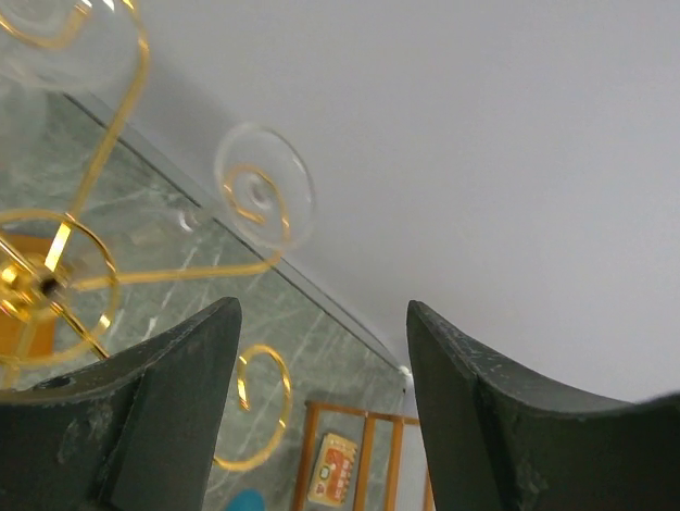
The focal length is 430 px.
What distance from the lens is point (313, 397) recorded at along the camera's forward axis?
28.32 inches

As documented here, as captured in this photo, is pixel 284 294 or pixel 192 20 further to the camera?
pixel 284 294

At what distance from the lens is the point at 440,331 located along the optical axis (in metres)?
0.112

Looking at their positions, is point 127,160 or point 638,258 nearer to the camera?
point 638,258

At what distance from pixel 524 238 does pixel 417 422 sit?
0.335 m

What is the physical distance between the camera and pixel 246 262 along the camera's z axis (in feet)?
2.087

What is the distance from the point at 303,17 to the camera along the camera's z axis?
1.116ft

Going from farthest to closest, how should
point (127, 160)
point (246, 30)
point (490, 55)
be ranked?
point (127, 160)
point (246, 30)
point (490, 55)

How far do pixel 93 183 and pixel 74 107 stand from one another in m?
0.085

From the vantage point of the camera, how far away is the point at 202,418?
0.113 metres

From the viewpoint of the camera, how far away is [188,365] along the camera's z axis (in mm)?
102

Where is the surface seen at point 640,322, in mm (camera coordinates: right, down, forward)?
(387, 86, 540)

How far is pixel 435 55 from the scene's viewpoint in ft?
1.092

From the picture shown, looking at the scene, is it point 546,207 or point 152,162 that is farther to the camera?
point 152,162

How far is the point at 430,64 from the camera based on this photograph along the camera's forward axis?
1.115 feet

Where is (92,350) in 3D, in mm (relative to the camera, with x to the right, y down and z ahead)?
(-268, 103, 456)

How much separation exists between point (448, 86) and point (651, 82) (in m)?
0.142

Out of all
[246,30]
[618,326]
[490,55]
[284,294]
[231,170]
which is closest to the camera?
[231,170]

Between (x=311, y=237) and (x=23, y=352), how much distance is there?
0.363 m

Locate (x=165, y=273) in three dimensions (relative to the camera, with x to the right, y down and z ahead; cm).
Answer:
(-21.9, 2.3, 53.2)

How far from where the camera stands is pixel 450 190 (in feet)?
1.490

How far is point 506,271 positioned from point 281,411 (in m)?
0.396

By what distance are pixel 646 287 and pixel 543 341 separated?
213 millimetres
